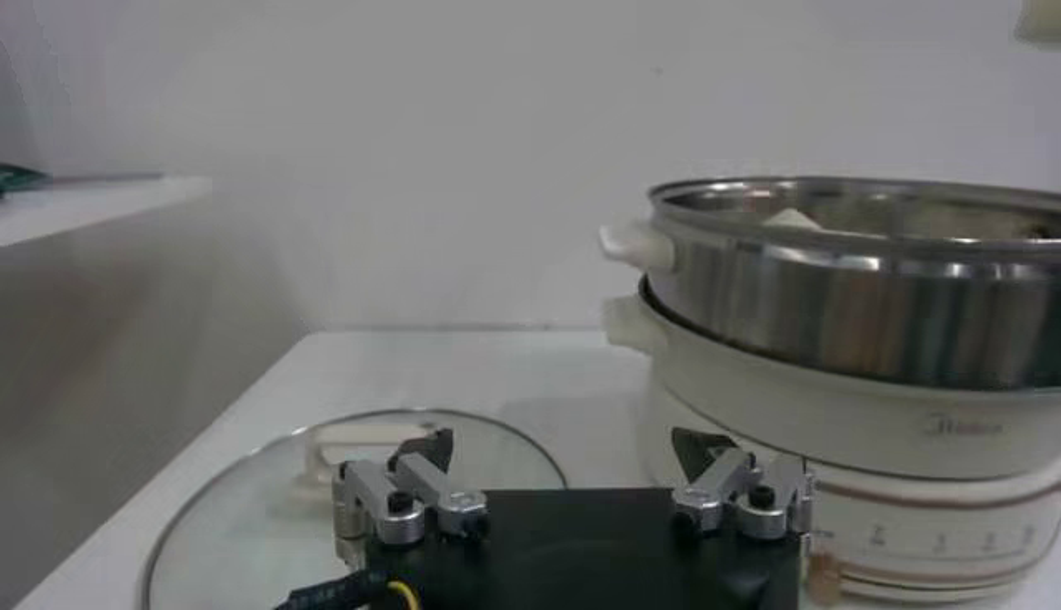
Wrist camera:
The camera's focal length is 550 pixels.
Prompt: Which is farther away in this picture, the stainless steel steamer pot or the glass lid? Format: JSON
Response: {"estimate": "glass lid"}

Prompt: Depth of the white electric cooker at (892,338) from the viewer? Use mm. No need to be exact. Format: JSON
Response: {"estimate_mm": 260}

